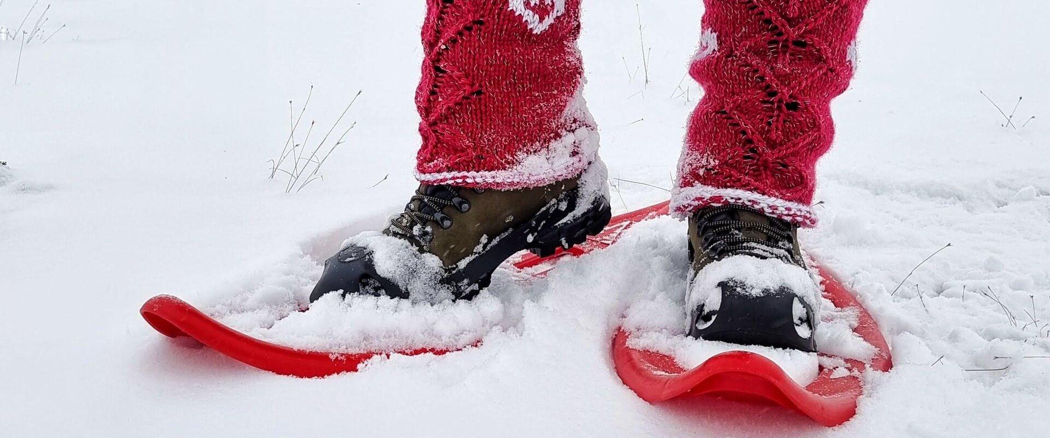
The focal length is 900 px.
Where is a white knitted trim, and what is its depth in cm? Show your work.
Pixel: (531, 165)
Edges: (420, 182), (596, 150)
Size in pixels = sqrt((596 - 420)^2 + (182 - 150)^2) = 179 px
Actual size ≈ 14.6 cm
Distance = focal length * actual size / size in pixels = 900 * 14.6 / 179 = 73.4 cm
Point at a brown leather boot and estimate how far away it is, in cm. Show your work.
Pixel: (464, 237)
Edges: (311, 294), (607, 197)
Size in pixels = sqrt((607 - 311)^2 + (294 - 197)^2) = 311 px
Actual size ≈ 24.3 cm
Distance = focal length * actual size / size in pixels = 900 * 24.3 / 311 = 70.3 cm
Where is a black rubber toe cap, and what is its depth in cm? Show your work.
Pixel: (756, 320)
Edges: (692, 314), (814, 324)
Size in pixels = sqrt((814 - 692)^2 + (324 - 314)^2) = 122 px
Actual size ≈ 8.3 cm
Distance = focal length * actual size / size in pixels = 900 * 8.3 / 122 = 61.2 cm
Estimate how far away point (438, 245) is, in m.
0.697
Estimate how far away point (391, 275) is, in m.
0.672
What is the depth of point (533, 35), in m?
0.693
